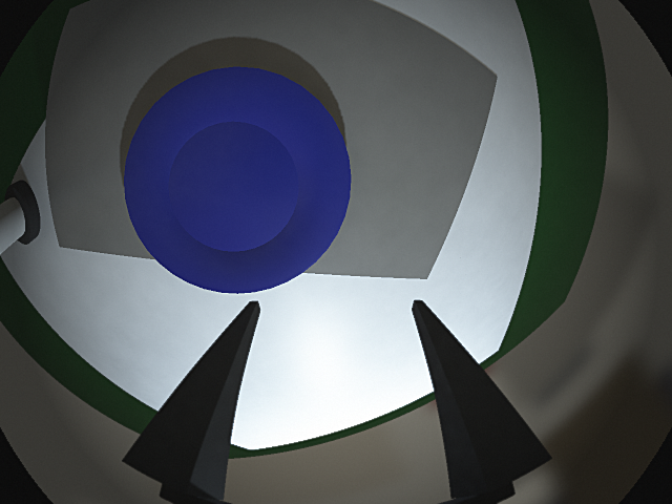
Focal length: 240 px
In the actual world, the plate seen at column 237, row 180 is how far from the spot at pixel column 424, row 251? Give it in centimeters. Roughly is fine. around 24 centimeters
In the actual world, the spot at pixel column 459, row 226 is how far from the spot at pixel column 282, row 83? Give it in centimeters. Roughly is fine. around 28 centimeters
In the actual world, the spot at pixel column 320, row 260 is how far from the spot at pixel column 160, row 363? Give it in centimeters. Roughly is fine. around 34 centimeters
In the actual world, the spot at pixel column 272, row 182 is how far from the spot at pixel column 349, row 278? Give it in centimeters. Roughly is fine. around 15 centimeters
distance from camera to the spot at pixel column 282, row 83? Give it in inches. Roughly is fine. around 6 inches
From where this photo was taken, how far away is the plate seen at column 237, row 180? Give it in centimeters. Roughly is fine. around 20 centimeters
